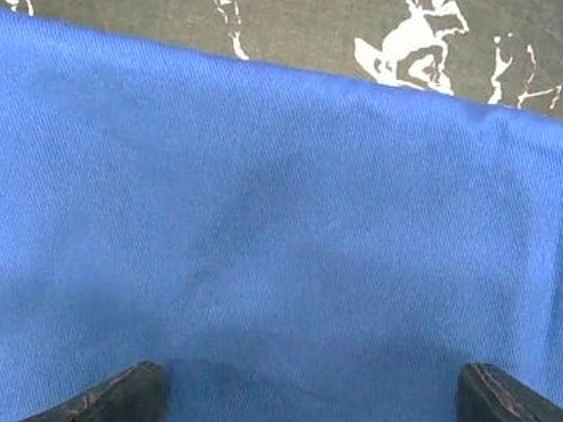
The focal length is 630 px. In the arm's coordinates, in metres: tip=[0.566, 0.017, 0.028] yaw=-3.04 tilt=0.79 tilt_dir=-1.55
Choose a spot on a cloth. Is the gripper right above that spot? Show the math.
Cloth: at (69, 205)
Where the gripper would land: (305, 366)
Gap right in the picture ≈ -0.055 m
Gap up in the picture ≈ 0.040 m
Picture right, in the arm's axes = (cos(yaw), sin(yaw)) = (cos(-3.04), sin(-3.04)) = (-0.995, -0.101)
Picture up, in the arm's axes = (-sin(yaw), cos(yaw)) = (0.101, -0.995)
Move = gap right × picture right + gap up × picture up = -0.055 × (-0.995, -0.101) + 0.040 × (0.101, -0.995) = (0.059, -0.034) m
Target = tip + move = (0.566, 0.017) + (0.059, -0.034) = (0.625, -0.017) m
Distance to move = √(0.059² + (-0.034)²) = 0.068 m
Lined up (within 0.02 m)? 0.068 ≥ 0.02, so no
